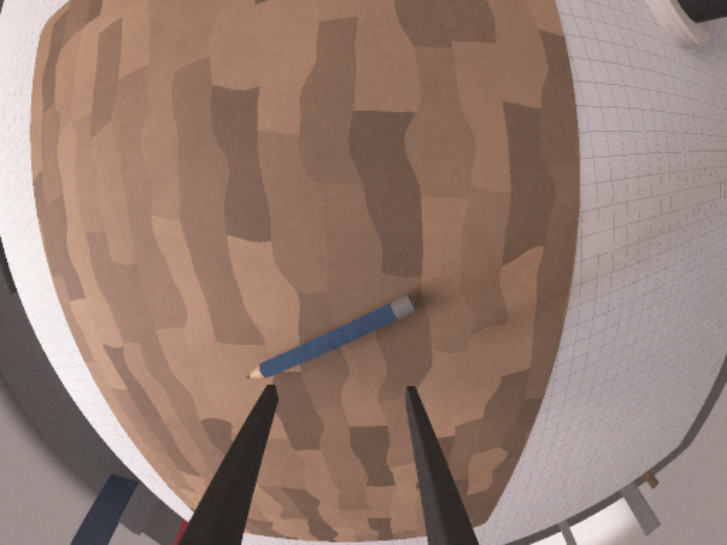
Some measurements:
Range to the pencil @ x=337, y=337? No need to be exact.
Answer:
14 centimeters
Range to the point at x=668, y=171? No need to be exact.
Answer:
12 centimeters
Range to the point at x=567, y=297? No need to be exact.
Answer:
14 centimeters
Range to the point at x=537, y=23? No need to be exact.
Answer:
9 centimeters
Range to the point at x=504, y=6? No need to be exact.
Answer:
9 centimeters
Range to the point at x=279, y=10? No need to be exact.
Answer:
10 centimeters
